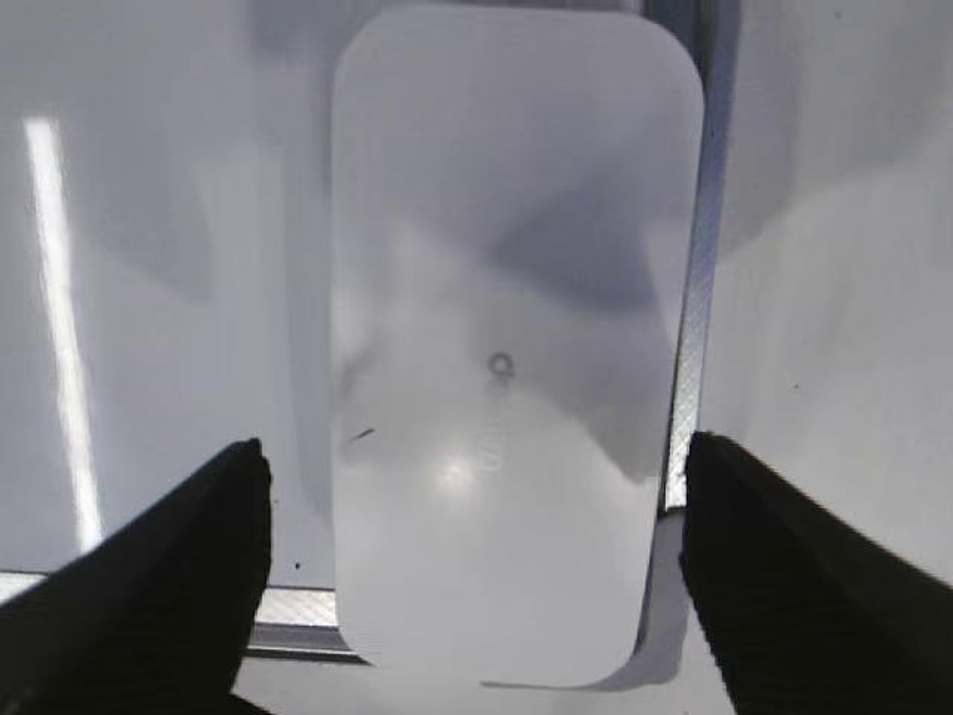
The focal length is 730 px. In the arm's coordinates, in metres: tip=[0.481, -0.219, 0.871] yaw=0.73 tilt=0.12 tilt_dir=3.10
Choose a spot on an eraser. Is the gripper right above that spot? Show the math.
Eraser: at (507, 343)
Where the gripper would land: (478, 438)
Gap right in the image ~ 0.005 m
Gap up in the image ~ 0.019 m
Image right, in the arm's axes = (cos(yaw), sin(yaw)) = (cos(0.73), sin(0.73)) = (0.745, 0.667)
Image up, in the arm's axes = (-sin(yaw), cos(yaw)) = (-0.667, 0.745)
Move = gap right * image right + gap up * image up = 0.005 * (0.745, 0.667) + 0.019 * (-0.667, 0.745) = (-0.009, 0.017) m
Target = tip + move = (0.481, -0.219) + (-0.009, 0.017) = (0.472, -0.202) m
Length of the move = sqrt((-0.009)**2 + 0.017**2) = 0.019 m
Lined up (within 0.02 m)? 0.019 < 0.02, so yes
